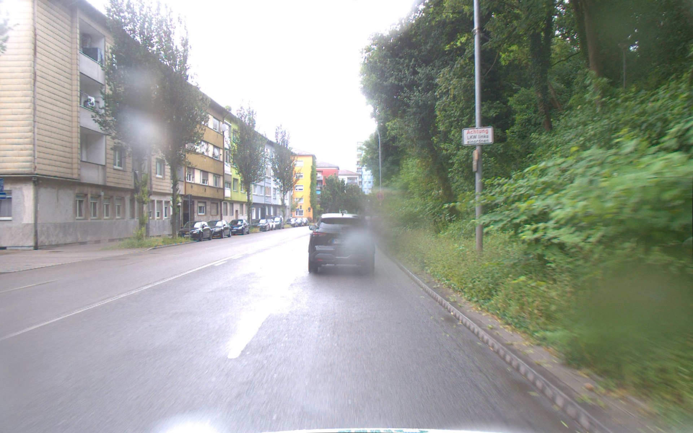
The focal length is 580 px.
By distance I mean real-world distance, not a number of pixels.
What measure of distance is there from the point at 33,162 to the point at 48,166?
120 cm

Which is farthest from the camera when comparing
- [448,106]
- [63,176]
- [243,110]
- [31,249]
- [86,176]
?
[243,110]

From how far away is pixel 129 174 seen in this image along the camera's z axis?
39597 millimetres

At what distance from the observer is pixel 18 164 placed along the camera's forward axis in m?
28.2

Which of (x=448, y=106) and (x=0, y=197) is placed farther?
(x=0, y=197)

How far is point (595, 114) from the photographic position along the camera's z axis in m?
15.4

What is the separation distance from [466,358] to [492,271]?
347 centimetres

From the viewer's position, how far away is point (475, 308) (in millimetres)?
9133

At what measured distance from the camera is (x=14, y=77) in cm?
2828

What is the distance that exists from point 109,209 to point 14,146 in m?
9.91

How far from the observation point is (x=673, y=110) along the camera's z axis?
11780 millimetres

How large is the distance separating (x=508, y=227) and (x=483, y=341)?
1.71m

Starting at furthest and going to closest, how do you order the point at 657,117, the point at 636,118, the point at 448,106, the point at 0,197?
the point at 0,197 → the point at 448,106 → the point at 636,118 → the point at 657,117

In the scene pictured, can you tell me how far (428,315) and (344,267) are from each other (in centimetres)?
574

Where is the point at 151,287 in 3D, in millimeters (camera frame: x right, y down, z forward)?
(-4437, 1570, 12902)

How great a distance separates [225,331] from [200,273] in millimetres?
8365

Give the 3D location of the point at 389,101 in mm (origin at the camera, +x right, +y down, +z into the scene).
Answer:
(1680, -4715, 25880)

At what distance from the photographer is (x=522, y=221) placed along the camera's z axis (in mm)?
8254

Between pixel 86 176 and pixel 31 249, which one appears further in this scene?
pixel 86 176

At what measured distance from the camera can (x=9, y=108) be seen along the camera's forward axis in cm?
2827

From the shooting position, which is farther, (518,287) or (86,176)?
(86,176)

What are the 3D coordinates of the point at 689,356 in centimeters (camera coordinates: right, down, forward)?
(238, 96, 410)

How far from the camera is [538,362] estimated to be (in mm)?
5907
